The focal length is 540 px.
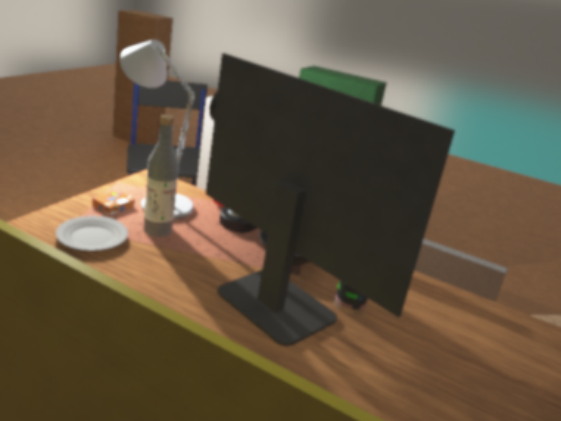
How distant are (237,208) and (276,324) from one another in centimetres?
26.1

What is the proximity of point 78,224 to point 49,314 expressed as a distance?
423mm

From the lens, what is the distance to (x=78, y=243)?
1226 mm

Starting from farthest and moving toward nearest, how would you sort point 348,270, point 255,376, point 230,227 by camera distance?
point 230,227, point 348,270, point 255,376

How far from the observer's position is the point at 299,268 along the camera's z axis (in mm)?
1304

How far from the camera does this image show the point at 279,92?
39.95 inches

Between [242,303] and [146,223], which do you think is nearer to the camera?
[242,303]

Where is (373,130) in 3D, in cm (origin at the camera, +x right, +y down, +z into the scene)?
(15.1, -13.2, 88.5)

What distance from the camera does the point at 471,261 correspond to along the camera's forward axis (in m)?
2.71

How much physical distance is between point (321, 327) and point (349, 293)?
10.0cm

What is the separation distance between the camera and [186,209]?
1.44 metres

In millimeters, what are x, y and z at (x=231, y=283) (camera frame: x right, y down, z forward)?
(-107, 158, 1180)

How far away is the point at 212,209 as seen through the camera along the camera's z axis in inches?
59.48

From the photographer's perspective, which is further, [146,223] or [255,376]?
[146,223]

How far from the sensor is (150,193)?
1.28 meters

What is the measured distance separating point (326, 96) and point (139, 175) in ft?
2.88

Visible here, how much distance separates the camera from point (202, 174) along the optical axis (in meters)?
2.71
